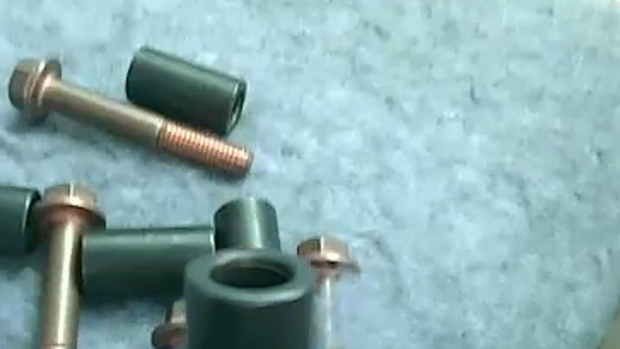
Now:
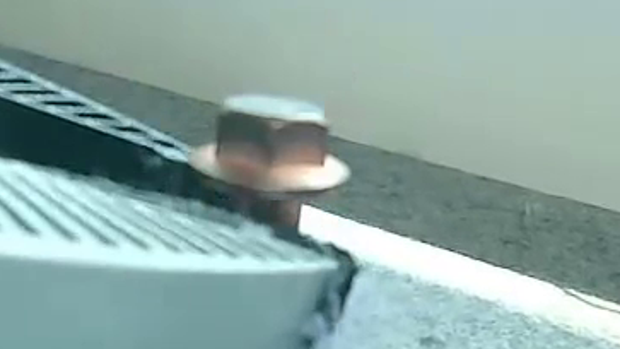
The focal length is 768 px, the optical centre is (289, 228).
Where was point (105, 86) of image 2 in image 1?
out of view
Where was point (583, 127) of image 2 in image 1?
out of view
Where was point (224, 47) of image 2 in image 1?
out of view
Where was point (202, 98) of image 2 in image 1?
out of view
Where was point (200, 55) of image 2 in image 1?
out of view
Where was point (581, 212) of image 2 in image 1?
out of view
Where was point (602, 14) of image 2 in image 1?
out of view
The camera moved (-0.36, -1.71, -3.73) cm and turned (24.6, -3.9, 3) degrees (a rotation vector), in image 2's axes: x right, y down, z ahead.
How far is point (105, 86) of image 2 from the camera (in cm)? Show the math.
Match in image 1: out of view, so can't triangulate
Depth ~ 59.0 cm
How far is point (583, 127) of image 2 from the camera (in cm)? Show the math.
Match in image 1: out of view, so can't triangulate
Depth ~ 45.3 cm
